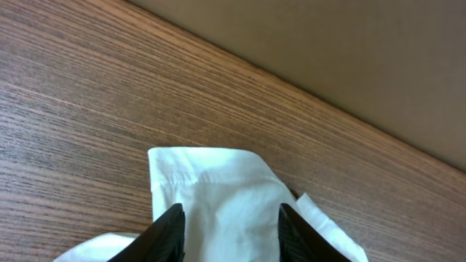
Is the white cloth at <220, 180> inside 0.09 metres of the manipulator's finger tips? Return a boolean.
true
